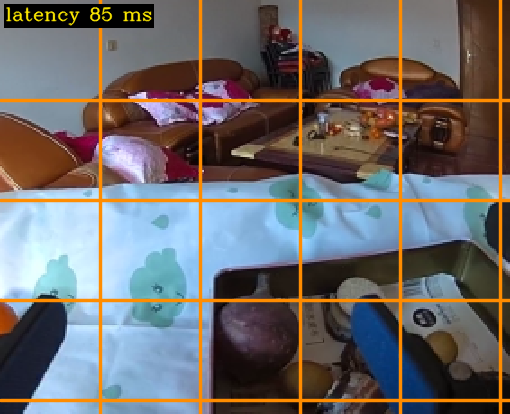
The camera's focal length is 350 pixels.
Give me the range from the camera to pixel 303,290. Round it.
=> 0.2 m
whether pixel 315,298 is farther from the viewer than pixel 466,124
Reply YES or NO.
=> NO
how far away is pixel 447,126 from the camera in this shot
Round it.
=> 2.8 m
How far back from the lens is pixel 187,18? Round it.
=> 3.1 m
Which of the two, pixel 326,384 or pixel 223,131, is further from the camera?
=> Pixel 223,131
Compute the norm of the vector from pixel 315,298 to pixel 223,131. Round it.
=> 2.2 m
